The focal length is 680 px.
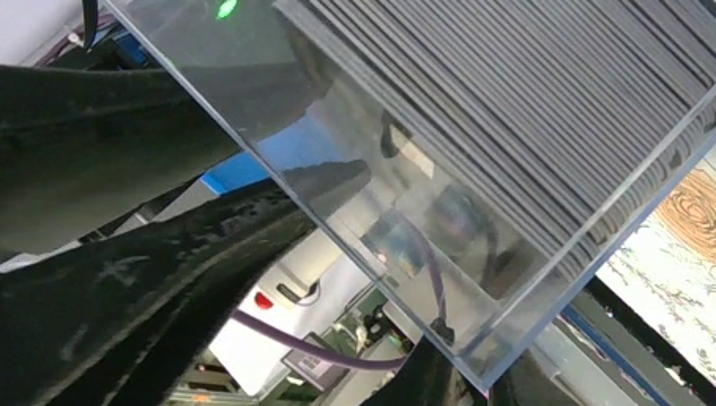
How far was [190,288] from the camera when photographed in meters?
0.12

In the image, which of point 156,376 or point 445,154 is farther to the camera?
point 156,376

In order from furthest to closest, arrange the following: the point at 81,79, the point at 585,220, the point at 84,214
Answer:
the point at 84,214 > the point at 81,79 > the point at 585,220

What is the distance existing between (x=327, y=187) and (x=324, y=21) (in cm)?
2.2

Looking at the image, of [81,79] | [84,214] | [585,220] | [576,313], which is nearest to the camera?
[585,220]

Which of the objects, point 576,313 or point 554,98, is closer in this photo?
point 554,98

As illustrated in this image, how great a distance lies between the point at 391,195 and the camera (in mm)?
88

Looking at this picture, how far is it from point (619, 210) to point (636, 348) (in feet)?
0.78

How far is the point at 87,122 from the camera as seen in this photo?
0.347ft

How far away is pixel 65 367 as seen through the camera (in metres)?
0.09

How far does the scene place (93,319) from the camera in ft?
0.30

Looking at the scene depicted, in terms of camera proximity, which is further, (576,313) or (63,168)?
(576,313)

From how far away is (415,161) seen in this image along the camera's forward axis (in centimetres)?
8.8

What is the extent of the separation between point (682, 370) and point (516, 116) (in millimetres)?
228

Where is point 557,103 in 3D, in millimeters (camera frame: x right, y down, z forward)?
(26, -13, 86)

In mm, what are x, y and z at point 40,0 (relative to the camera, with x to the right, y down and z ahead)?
(-287, -185, 699)

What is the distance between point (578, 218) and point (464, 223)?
0.047 ft

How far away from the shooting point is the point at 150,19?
0.312 feet

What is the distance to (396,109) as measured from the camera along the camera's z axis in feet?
0.29

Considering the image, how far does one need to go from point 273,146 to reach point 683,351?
0.681 feet

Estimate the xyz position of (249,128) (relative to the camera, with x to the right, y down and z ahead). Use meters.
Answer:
(-0.013, -0.009, 0.091)

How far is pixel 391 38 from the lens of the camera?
89mm

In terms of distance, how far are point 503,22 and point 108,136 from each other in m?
0.06
